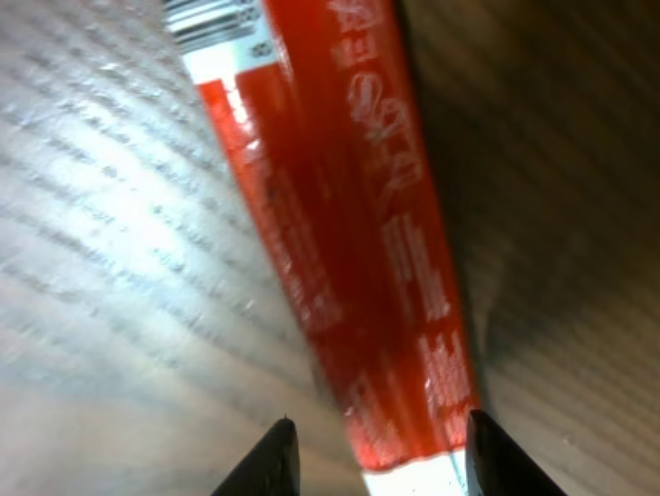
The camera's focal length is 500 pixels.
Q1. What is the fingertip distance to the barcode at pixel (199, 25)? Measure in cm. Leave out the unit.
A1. 7.8

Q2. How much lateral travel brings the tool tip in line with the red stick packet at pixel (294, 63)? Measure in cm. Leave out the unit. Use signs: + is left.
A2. 1.1

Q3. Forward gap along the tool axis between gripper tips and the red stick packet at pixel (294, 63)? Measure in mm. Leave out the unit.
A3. 5

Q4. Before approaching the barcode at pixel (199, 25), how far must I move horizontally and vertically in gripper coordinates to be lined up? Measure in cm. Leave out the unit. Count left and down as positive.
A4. 2.4, -7.4

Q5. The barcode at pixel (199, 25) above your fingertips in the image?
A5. yes

